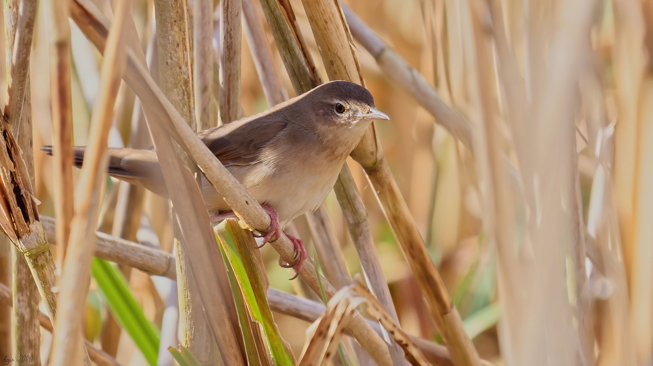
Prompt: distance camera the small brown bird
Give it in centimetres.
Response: 26.3 centimetres

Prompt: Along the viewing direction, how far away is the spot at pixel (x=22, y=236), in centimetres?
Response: 18.2 centimetres

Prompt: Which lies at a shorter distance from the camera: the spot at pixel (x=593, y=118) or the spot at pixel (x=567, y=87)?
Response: the spot at pixel (x=567, y=87)

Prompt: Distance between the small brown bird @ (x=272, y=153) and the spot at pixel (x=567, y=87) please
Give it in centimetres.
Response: 13.0 centimetres

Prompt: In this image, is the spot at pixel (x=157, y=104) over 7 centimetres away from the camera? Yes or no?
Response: yes

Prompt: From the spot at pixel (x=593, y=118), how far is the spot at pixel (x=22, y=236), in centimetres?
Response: 19.1 centimetres

